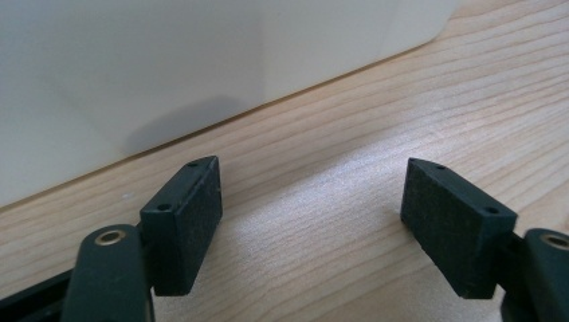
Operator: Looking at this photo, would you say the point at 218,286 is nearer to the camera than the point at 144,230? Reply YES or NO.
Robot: NO
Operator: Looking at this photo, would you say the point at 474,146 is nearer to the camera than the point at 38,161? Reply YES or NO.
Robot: NO
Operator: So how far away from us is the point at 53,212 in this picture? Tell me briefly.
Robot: Estimated at 10 cm.
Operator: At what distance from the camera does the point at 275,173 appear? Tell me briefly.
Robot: The depth is 11 cm.
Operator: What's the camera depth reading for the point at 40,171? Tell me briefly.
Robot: It's about 9 cm away.
